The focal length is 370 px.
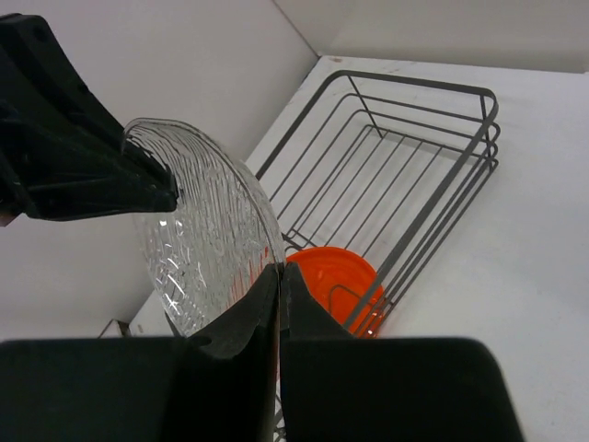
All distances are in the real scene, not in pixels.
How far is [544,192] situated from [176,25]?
619 mm

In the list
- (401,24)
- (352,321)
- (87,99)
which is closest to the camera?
(87,99)

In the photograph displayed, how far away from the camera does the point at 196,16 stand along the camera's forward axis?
0.642 metres

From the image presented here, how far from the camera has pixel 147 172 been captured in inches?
8.39

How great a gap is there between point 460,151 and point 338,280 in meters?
0.226

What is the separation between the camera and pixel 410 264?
1.363ft

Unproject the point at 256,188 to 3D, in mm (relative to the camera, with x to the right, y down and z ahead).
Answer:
(-19, -17, 178)

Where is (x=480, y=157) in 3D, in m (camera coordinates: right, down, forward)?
(0.208, -0.075, 0.407)

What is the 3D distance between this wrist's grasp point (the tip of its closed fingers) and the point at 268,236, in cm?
3.0

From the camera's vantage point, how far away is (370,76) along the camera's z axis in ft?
1.499

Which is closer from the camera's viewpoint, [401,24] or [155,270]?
[155,270]

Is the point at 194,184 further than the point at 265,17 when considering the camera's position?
No

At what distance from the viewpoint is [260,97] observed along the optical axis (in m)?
0.769

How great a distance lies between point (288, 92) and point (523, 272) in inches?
24.10

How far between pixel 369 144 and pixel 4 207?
0.454 m

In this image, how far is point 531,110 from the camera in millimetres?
411

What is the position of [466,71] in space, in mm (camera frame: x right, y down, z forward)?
(234, -210, 496)

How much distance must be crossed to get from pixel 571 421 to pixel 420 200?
10.08 inches

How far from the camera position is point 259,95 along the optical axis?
0.767 meters

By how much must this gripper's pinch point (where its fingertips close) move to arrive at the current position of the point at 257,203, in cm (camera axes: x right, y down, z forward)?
(-1.4, -2.9, 2.7)

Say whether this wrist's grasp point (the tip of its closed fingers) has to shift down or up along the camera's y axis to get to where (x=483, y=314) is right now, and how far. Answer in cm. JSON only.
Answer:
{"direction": "down", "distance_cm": 6.8}

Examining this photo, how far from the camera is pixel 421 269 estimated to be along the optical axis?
406mm

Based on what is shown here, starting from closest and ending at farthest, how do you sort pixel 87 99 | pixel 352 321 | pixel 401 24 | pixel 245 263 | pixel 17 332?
pixel 245 263
pixel 87 99
pixel 352 321
pixel 401 24
pixel 17 332

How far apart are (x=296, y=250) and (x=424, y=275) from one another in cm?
19.8

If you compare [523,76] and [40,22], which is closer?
[40,22]

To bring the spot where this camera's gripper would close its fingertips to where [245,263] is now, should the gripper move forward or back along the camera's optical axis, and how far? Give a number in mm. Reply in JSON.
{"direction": "forward", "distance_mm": 38}

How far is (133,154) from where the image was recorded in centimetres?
21.1
